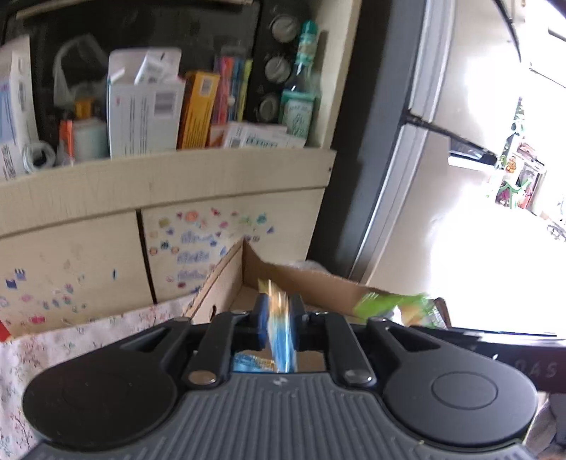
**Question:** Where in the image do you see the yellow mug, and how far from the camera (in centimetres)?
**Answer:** I don't see any yellow mug in this image.

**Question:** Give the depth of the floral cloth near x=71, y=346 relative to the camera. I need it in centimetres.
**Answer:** 23.9 centimeters

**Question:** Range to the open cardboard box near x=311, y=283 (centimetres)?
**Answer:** 34.7 centimeters

